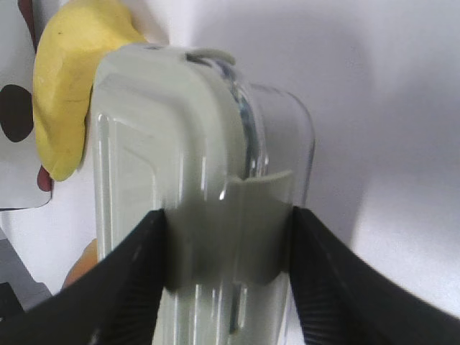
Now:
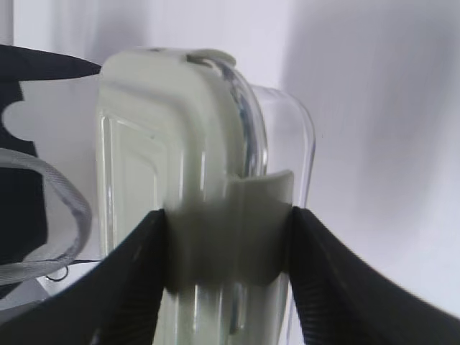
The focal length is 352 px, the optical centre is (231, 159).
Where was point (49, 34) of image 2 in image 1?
out of view
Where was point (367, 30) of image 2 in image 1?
out of view
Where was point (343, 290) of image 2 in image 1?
on the gripper
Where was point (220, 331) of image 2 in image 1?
moved
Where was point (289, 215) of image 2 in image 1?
on the gripper
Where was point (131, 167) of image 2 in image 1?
moved
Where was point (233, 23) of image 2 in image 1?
out of view
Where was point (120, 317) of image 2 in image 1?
on the gripper
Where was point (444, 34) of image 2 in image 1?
out of view
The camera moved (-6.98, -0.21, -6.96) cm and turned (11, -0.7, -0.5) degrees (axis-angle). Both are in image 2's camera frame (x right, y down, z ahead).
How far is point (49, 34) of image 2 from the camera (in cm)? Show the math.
Same point in image 1: out of view, so can't triangulate
Depth ~ 64.6 cm
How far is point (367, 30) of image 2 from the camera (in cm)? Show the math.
Same point in image 1: out of view, so can't triangulate
Depth ~ 22.4 cm
